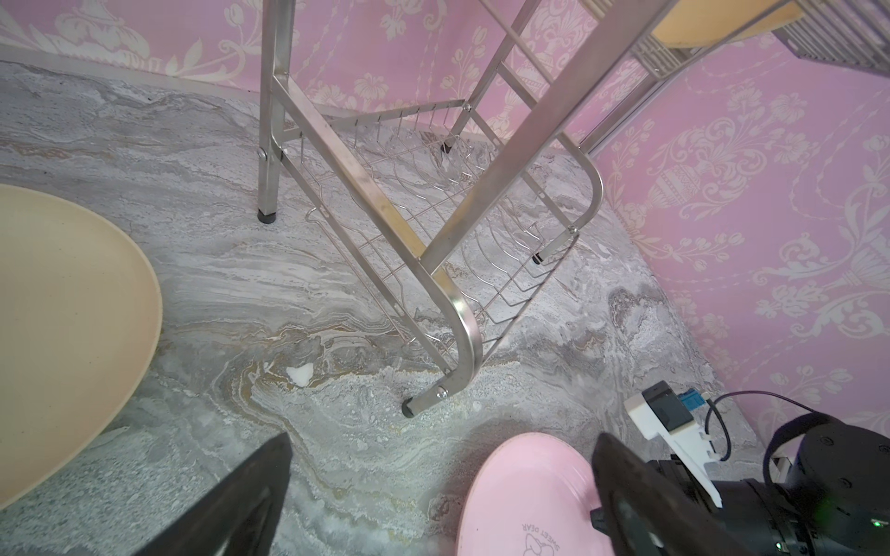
What two moves in the plane at right angles to the fingers would put the TCP in line with the rack leg at (273,68)?
10.4 centimetres left and 10.8 centimetres up
How far in front of the tool tip does the yellow plate at (79,281) sit along the approach axis, ignoring sideways offset?
13.8 centimetres
Is 62 centimetres more than the distance from the fingertips to the pink plate at (533,499)? Yes or no?
Yes
Is the yellow plate at (79,281) leftwards compared to the claw? Yes or no?
Yes
the depth at the rack leg at (273,68)?
19.9 centimetres
